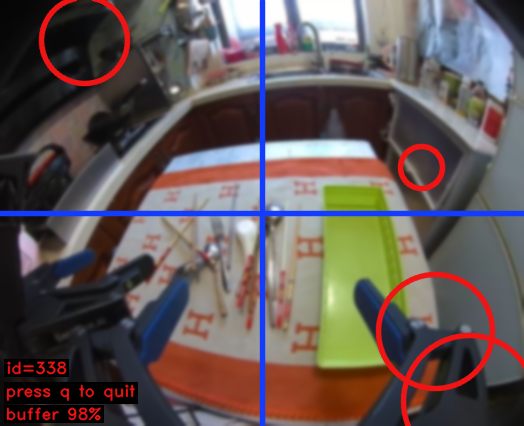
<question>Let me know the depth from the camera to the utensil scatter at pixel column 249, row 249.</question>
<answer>342 mm</answer>
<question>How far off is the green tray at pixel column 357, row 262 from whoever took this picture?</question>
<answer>300 mm</answer>
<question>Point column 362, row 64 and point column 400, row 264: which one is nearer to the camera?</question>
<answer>point column 400, row 264</answer>
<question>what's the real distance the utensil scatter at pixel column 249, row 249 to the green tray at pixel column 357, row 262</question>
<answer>182 mm</answer>
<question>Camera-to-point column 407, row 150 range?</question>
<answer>736 mm</answer>
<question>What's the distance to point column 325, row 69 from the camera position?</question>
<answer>983 mm</answer>
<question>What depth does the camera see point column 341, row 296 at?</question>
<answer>272 mm</answer>
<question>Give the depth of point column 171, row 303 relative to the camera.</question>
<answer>88 mm</answer>
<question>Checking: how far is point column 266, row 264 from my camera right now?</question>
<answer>325 mm</answer>
